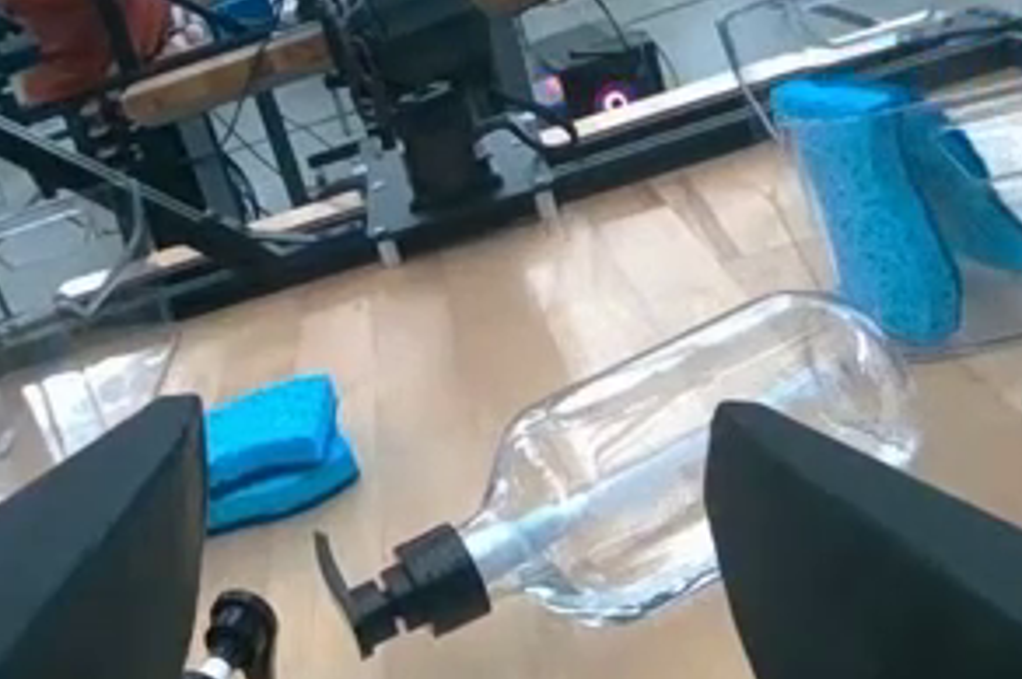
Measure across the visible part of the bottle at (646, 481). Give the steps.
True size ≈ 19.9 cm
Edges: (354, 628), (895, 357)
Apparent size = √((895 - 354)² + (628 - 357)²) = 605 px
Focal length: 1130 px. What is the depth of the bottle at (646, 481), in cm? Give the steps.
Depth = focal length · true size / apparent size = 1130 · 19.9 / 605 = 37.2 cm
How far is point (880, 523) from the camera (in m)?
0.08
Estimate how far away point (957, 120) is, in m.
0.43
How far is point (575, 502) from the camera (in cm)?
35.7
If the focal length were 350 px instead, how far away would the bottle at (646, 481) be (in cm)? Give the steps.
Depth = focal length · true size / apparent size = 350 · 19.9 / 605 = 11.5 cm
